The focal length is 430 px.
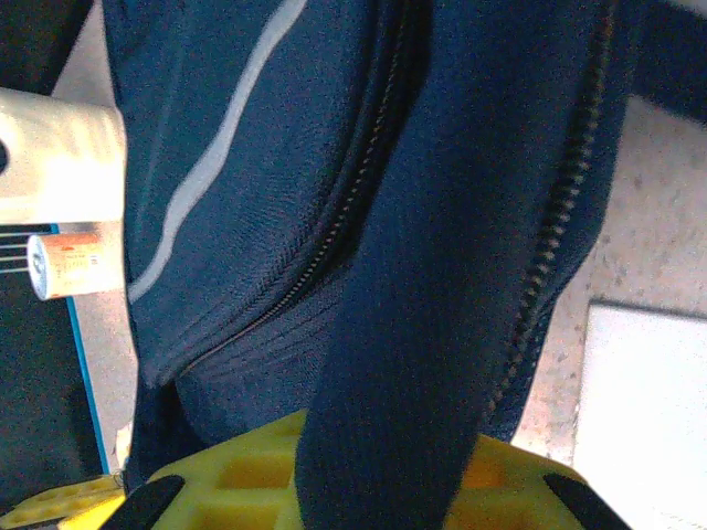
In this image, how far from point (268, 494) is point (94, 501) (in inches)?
8.05

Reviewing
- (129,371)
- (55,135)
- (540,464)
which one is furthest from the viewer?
(129,371)

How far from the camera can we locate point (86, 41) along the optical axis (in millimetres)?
480

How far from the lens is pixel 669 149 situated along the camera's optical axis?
0.493ft

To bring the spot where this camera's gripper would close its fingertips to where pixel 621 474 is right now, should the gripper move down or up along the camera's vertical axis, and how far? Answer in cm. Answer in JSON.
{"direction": "down", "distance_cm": 4.8}

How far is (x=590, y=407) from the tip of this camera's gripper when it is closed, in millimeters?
129

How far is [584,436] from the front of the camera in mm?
179

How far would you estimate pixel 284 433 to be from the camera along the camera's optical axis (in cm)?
7.7

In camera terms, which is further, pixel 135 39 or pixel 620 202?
pixel 135 39

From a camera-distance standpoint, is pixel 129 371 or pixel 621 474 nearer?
pixel 621 474

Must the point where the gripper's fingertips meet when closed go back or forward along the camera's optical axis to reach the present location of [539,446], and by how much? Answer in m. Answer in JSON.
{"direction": "forward", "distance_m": 0.100}

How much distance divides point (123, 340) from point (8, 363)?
0.242 metres

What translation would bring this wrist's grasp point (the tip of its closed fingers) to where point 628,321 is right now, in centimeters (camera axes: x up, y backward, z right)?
(1.4, -7.2, 10.3)

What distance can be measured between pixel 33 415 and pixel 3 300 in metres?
0.171

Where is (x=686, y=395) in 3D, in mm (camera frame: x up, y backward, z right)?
(-46, -155, 120)

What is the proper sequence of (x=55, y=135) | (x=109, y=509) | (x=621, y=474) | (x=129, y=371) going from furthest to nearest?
(x=129, y=371) > (x=55, y=135) > (x=109, y=509) > (x=621, y=474)

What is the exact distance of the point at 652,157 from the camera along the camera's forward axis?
0.505 feet

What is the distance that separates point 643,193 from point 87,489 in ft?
0.949

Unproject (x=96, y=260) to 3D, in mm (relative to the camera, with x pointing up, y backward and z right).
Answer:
(11, -504, -303)

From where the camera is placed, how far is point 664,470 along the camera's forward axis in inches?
6.36

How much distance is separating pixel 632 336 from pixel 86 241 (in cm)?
54.4

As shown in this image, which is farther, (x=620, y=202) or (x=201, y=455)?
(x=620, y=202)

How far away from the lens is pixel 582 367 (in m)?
0.177

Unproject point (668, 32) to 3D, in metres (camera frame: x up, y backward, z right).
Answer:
(0.079, -0.142, 0.104)

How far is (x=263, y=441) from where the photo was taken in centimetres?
7.4

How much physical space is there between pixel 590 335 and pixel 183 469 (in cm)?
16.3

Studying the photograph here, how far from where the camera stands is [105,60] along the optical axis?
1.490 feet
